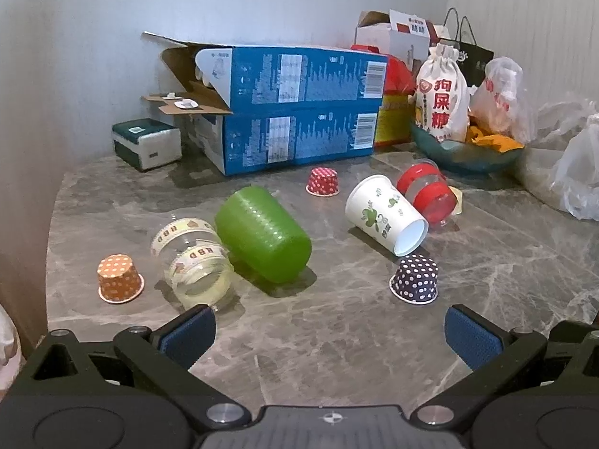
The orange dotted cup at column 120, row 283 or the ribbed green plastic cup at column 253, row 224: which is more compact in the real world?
The orange dotted cup.
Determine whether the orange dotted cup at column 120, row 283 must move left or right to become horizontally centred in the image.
Right.
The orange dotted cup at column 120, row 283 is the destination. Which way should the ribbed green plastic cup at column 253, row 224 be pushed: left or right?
Left.
